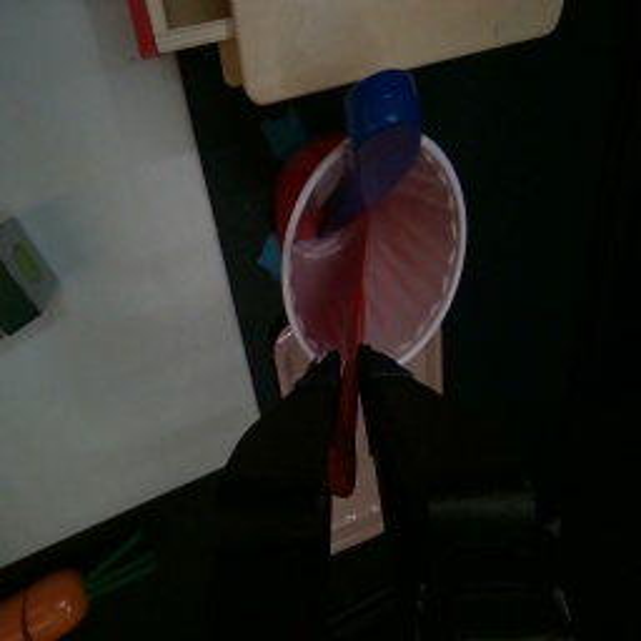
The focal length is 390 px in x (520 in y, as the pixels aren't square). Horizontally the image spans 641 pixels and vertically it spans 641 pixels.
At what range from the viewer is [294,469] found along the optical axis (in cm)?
7.6

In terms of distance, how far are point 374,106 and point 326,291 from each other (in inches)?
4.65

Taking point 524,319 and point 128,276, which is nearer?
point 128,276

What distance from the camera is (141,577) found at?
14.39 inches

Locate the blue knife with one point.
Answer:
(376, 151)

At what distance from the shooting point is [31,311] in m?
0.232

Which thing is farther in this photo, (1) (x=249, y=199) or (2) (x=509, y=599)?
(1) (x=249, y=199)

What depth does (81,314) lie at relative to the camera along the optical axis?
0.271 metres

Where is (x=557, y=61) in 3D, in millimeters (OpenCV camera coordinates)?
(192, -160, 318)

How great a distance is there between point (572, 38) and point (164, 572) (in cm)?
50.4

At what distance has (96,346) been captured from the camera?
282mm

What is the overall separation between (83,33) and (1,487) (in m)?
0.253

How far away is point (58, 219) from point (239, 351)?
14.0cm

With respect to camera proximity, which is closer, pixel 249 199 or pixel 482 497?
pixel 482 497

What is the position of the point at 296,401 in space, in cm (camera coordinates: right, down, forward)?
(-0.7, 1.6, 10.3)

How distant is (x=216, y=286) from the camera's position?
295 millimetres

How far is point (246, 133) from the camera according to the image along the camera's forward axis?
264mm

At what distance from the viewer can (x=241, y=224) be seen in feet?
0.932
